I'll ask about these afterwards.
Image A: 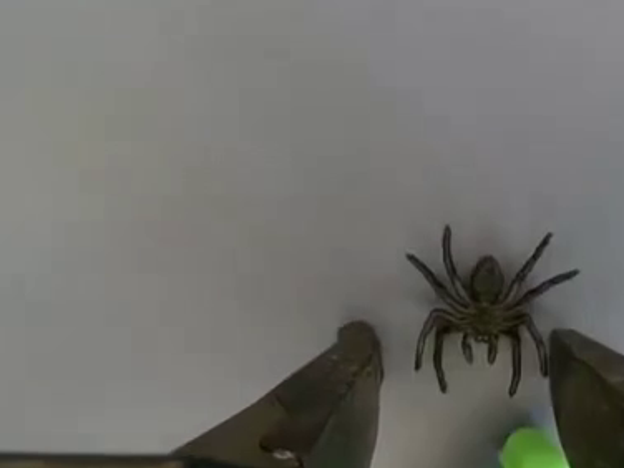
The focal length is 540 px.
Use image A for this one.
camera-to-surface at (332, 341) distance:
10 centimetres
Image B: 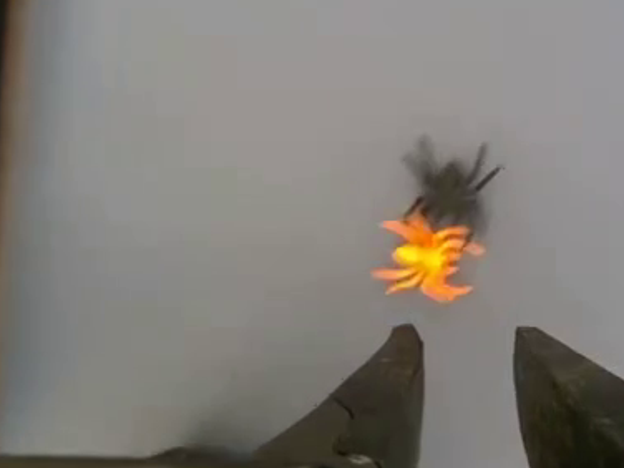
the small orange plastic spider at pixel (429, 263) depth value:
17 centimetres
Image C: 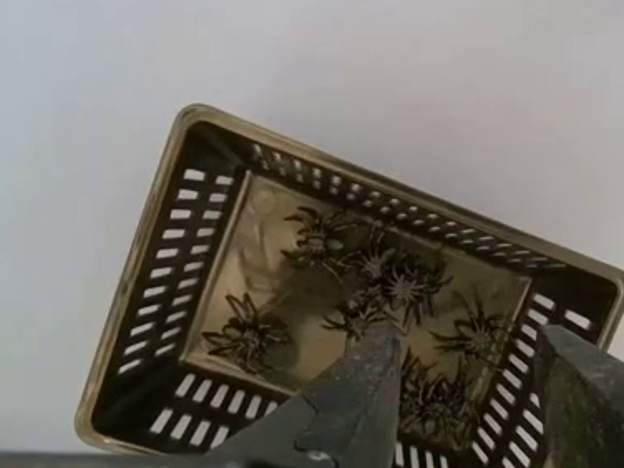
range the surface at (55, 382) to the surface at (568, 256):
21 centimetres
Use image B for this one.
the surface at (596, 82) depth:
15 centimetres
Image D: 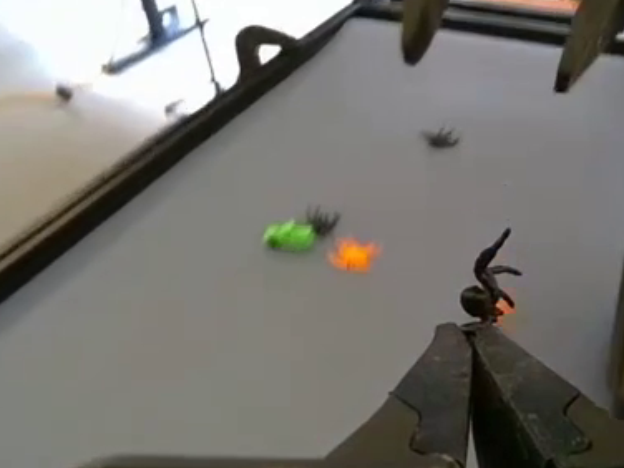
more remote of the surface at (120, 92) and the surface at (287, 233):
the surface at (120, 92)
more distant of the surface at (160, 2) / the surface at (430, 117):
the surface at (160, 2)
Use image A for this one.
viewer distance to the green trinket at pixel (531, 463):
9 centimetres
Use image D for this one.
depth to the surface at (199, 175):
47 centimetres
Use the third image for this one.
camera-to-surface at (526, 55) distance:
21 centimetres
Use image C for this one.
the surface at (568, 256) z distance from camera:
16 centimetres
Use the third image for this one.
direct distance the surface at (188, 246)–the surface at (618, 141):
18 centimetres
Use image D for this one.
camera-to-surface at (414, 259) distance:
36 centimetres
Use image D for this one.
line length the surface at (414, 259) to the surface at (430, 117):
19 centimetres
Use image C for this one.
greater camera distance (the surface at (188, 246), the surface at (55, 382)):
the surface at (55, 382)
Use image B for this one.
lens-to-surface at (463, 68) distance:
16 centimetres
